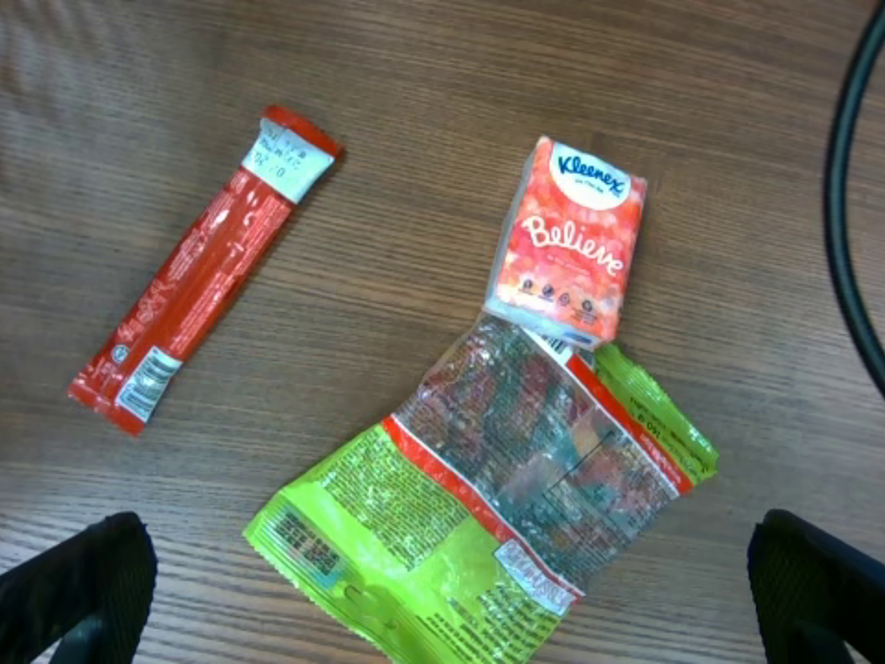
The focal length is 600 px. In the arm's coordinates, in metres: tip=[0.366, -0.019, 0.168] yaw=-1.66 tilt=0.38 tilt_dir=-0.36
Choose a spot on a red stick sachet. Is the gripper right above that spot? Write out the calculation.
Red stick sachet: at (118, 386)
Where the gripper would land: (410, 372)
Gap right in the image ~ -0.124 m
Gap up in the image ~ -0.004 m
Image right, in the arm's axes = (cos(yaw), sin(yaw)) = (cos(-1.66), sin(-1.66)) = (-0.089, -0.996)
Image up, in the arm's axes = (-sin(yaw), cos(yaw)) = (0.996, -0.089)
Move = gap right * image right + gap up * image up = -0.124 * (-0.089, -0.996) + (-0.004) * (0.996, -0.089) = (0.007, 0.124) m
Target = tip + move = (0.366, -0.019) + (0.007, 0.124) = (0.373, 0.105) m
Distance to move = sqrt(0.007**2 + 0.124**2) = 0.124 m
Lined up (within 0.02 m)? 0.124 >= 0.02, so no
